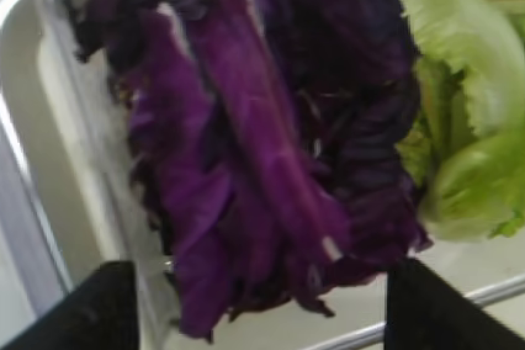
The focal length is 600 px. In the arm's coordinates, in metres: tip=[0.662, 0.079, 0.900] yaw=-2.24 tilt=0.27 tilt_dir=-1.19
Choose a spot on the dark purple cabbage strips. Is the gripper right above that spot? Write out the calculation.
Dark purple cabbage strips: pixel (258, 155)
Where the gripper would land: (226, 214)
Gap right in the picture ≈ 0.009 m
Gap up in the picture ≈ 0.021 m
Picture right, in the arm's axes = (cos(yaw), sin(yaw)) = (cos(-2.24), sin(-2.24)) = (-0.620, -0.784)
Picture up, in the arm's axes = (-sin(yaw), cos(yaw)) = (0.784, -0.620)
Move = gap right × picture right + gap up × picture up = 0.009 × (-0.620, -0.784) + 0.021 × (0.784, -0.620) = (0.011, -0.020) m
Goal = tip + move = (0.662, 0.079) + (0.011, -0.020) = (0.673, 0.059) m
Distance to move = √(0.011² + (-0.020)²) = 0.023 m
Lined up (within 0.02 m)? 0.023 ≥ 0.02, so no
